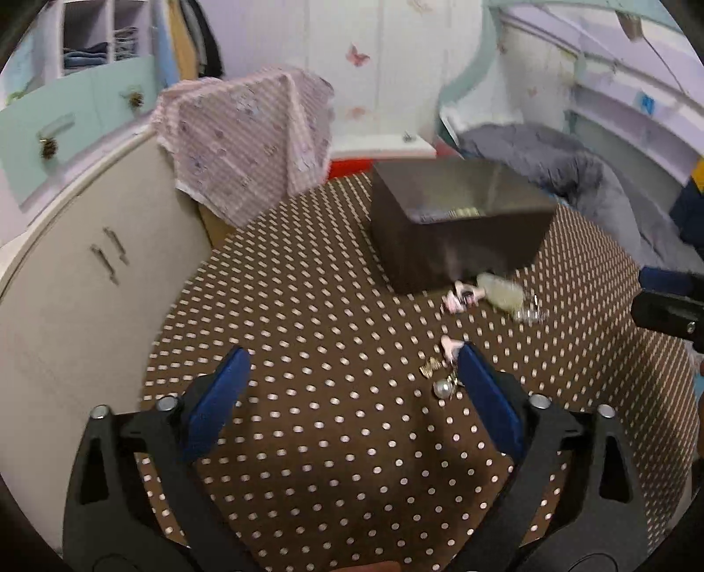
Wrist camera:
Using depth, how far is point (266, 380) from point (487, 261)? No need to be exact. Tell me briefly.
18cm

Find the depth of point (266, 380). No need to be exact. Tell me briefly.
The camera is 15cm from point (266, 380).

By what amount is point (411, 182) deeper than point (487, 261)? No need to be exact. Tell me briefly.
Depth difference is 4cm.

Work out how far point (518, 82) is from the camera's viewpoint. No need to be exact. Tell me briefly.
120cm, roughly.

